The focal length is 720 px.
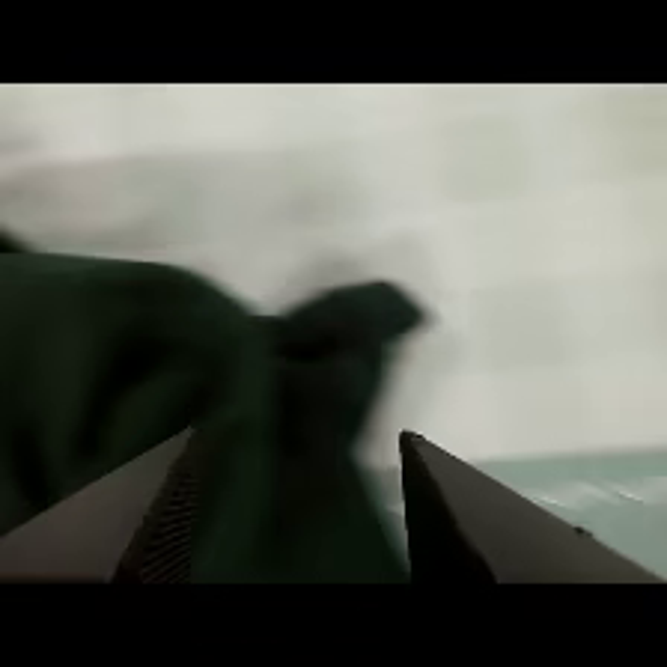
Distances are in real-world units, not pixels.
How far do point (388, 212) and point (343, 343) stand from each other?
2.59 inches

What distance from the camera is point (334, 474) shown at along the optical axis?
33.7 centimetres

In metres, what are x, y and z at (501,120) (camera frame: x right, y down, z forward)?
(0.089, -0.105, 0.333)

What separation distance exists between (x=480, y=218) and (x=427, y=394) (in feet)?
0.28

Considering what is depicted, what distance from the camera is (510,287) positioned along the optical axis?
0.33m

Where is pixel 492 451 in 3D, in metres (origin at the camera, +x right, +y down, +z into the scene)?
(0.084, 0.049, 0.331)

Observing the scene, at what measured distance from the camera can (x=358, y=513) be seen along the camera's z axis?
337 mm

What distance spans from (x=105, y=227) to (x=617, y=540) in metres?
0.28

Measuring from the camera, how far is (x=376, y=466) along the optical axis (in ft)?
1.11

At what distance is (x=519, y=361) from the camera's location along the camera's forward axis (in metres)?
0.33

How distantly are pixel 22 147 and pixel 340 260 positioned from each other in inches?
6.86

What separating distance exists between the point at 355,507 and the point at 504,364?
9.7 cm

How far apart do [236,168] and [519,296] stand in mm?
149

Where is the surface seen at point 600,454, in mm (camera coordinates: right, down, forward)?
(131, 50, 324)

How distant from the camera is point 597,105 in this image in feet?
1.07

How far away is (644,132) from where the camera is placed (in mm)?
325

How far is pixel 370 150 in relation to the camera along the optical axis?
340 mm

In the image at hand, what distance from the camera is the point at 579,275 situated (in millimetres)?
328
